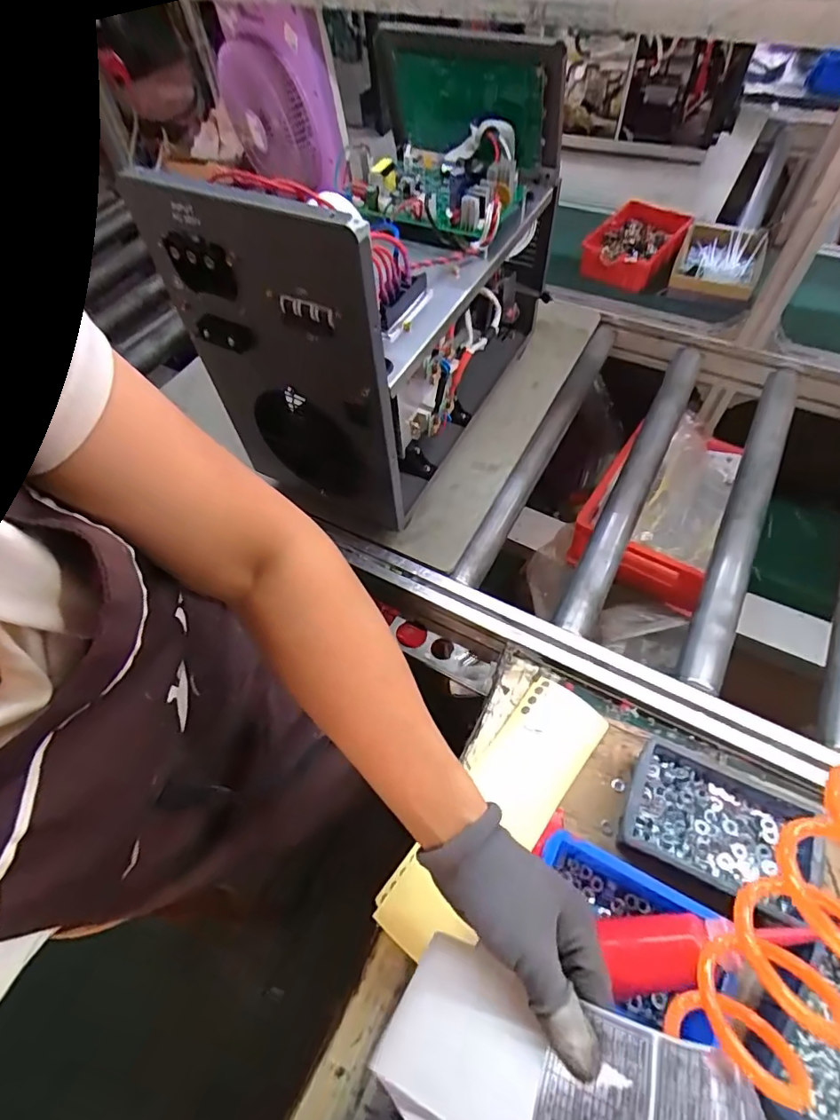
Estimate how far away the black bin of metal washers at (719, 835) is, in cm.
43.5
